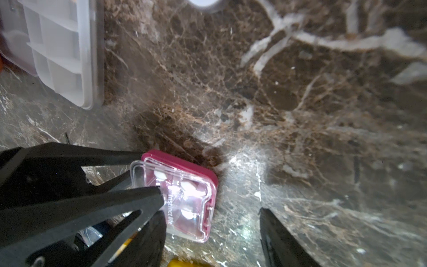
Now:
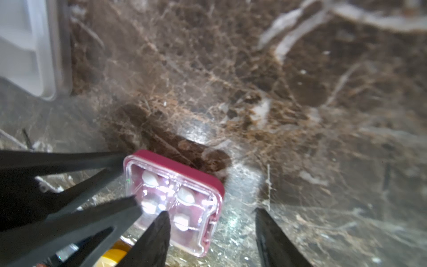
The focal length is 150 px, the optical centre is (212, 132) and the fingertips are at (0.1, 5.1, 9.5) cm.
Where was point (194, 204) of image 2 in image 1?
[195, 195]
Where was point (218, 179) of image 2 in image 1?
[215, 172]
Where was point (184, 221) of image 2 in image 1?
[188, 211]
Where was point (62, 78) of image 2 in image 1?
[97, 92]
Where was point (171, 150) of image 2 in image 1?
[178, 148]
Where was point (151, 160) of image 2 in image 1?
[160, 157]
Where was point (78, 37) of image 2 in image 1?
[110, 62]
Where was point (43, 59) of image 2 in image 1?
[86, 79]
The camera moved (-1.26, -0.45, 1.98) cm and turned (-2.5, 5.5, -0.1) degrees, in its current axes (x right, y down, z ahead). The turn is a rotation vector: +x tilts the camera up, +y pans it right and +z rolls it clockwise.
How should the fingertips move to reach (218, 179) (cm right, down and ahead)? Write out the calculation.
Same point in image 1: (215, 172)
Lens distortion: small
Without the rotation = (215, 172) rotated by (2.5, -5.5, 0.1) degrees = (201, 165)
Disparity in x = 201 - 218 = -17 px
Pixels from centre = 201 - 212 = -11 px
Depth = (focal length * move right - pixels from centre * move ahead) / disparity = (150 * (-1.26) - (-11) * 1.98) / (-17) = (-189 - (-21.78)) / (-17) = -167.22 / (-17) = 9.8 cm
Right of the camera ~ 0.4 cm
Down from the camera ~ 2.8 cm
From the fingertips = (right, down, depth) - fingertips = (0.4, 2.8, 9.8) - (0.1, 5.1, 9.5) = (0.3, -2.3, 0.3) cm
If I closed now, would that point be between the fingertips? no
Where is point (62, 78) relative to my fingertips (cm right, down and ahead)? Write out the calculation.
Same point in image 1: (97, 92)
Lens distortion: small
Without the rotation = (97, 92) rotated by (2.5, -5.5, 0.1) degrees = (70, 81)
Disparity in x = 70 - 62 = 8 px, too small to triangulate
Depth ~ 9.9 cm
Right of the camera ~ -10.0 cm
Down from the camera ~ -3.4 cm
From the fingertips = (right, down, depth) - fingertips = (-10.0, -3.4, 9.9) - (0.1, 5.1, 9.5) = (-10.1, -8.5, 0.4) cm
If I closed now, would that point be between the fingertips? no
